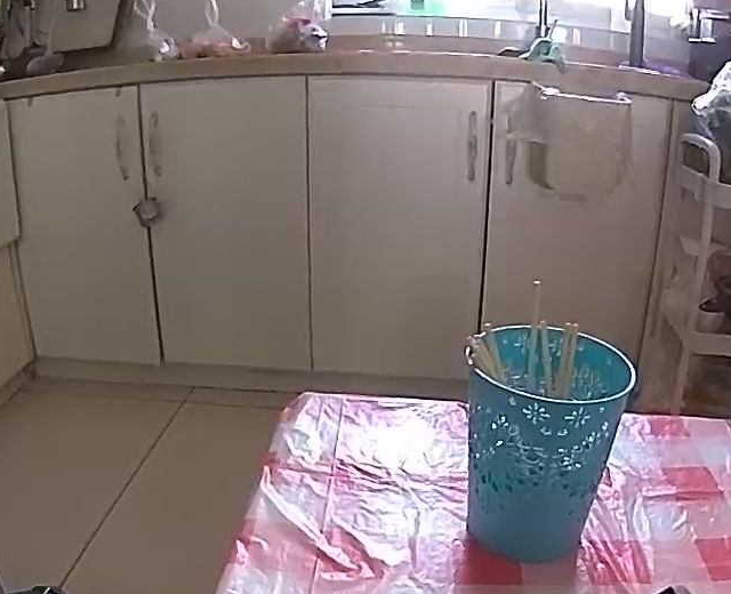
Prompt: Pick the nearer of the surface at (x=442, y=159) and the surface at (x=7, y=568).
A) the surface at (x=442, y=159) B) the surface at (x=7, y=568)
Response: B

Prompt: Give me the range from the camera to the surface at (x=729, y=320).
A) 1.21 m B) 0.59 m
Response: A

Prompt: Depth of the surface at (x=85, y=400) from the viewer?
A) 1.06 m B) 1.63 m C) 2.52 m D) 0.69 m
Response: B

Prompt: Tell me how far into the scene the surface at (x=0, y=327) sits, measured from the camera.
A) 3.29 m B) 7.04 m C) 1.54 m D) 15.06 m
Response: C

Prompt: Would you say the surface at (x=513, y=406) lies more than 0.28 m from where the camera is?
A) Yes B) No
Response: A

Prompt: Tell me how far it is between the surface at (x=0, y=327) and the surface at (x=513, y=406).
A) 1.44 m B) 1.01 m C) 2.06 m D) 2.94 m
Response: A

